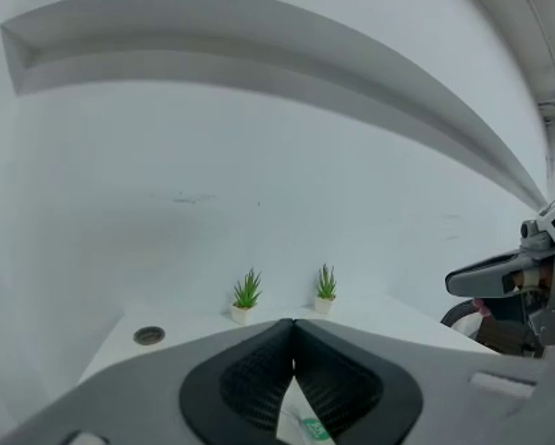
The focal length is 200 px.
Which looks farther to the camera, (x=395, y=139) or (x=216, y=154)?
(x=395, y=139)

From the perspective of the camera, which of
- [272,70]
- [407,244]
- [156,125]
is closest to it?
[156,125]

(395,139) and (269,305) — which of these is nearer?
(269,305)

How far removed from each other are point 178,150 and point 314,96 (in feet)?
1.294

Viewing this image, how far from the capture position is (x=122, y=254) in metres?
0.411

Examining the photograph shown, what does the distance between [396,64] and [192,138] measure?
60.6cm

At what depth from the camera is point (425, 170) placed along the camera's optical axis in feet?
2.157

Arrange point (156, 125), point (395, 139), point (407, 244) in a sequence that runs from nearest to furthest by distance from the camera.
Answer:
point (156, 125) < point (395, 139) < point (407, 244)

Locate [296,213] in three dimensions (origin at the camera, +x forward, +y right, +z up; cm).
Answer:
(51.9, 4.8, 2.3)

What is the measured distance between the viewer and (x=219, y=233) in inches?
18.53

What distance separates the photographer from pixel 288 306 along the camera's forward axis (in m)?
0.532

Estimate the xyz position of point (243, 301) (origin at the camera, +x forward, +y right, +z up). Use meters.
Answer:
(0.453, -0.083, -0.186)

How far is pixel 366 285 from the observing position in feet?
1.993

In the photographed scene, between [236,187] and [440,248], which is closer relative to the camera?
[236,187]

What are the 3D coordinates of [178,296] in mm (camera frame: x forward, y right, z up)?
(452, -246, -180)

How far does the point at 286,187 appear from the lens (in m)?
0.507

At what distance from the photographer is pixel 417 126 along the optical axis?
634 millimetres

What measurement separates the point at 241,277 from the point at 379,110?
68.0 centimetres

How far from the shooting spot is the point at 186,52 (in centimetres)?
40.2

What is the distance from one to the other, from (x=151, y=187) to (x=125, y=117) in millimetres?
188

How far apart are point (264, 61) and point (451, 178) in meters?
0.901

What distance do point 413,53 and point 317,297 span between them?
773 millimetres

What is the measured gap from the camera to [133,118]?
391 millimetres
